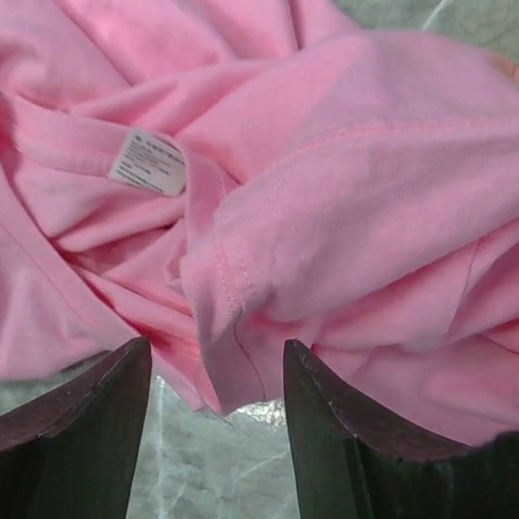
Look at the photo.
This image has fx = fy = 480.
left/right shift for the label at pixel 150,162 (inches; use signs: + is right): -1.2
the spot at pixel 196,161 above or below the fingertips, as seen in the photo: above
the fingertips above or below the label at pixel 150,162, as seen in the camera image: below
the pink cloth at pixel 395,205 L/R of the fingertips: right
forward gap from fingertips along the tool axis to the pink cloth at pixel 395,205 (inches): 1.2
